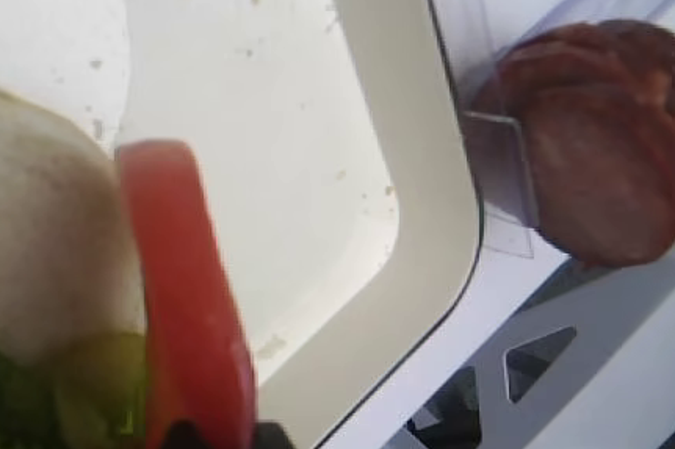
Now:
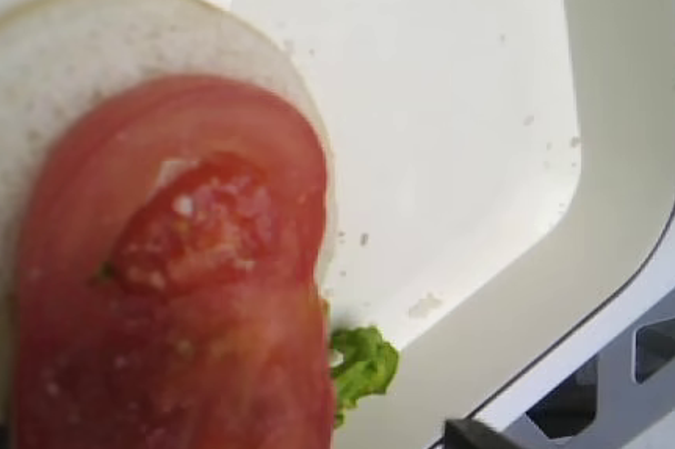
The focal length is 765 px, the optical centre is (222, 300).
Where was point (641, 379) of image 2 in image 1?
[516, 399]
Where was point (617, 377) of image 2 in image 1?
[495, 400]
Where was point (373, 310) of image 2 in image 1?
hidden
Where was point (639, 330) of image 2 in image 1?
[509, 354]
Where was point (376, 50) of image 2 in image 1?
[184, 123]
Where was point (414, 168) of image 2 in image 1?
[238, 224]
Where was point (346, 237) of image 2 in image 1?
hidden
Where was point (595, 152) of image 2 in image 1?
[408, 197]
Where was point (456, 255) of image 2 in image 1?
[294, 299]
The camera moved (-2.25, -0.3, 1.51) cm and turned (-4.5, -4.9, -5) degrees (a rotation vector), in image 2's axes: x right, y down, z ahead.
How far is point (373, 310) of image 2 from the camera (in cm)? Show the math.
Same point in image 1: hidden, so can't triangulate
Estimated depth ~ 20.4 cm
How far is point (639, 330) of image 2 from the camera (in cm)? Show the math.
Same point in image 1: (509, 354)
Lens distortion: small
Corrected for the turn = (509, 354) rotated by (4.5, 4.9, 5) degrees = (582, 323)
Disparity in x = 582 - 639 = -57 px
Pixels from centre = 582 - 222 = 360 px
Depth = (focal length * move right - pixels from centre * move ahead) / disparity = (765 * (-2.25) - 360 * 1.51) / (-57) = (-1721.25 - 543.6) / (-57) = -2264.85 / (-57) = 39.7 cm
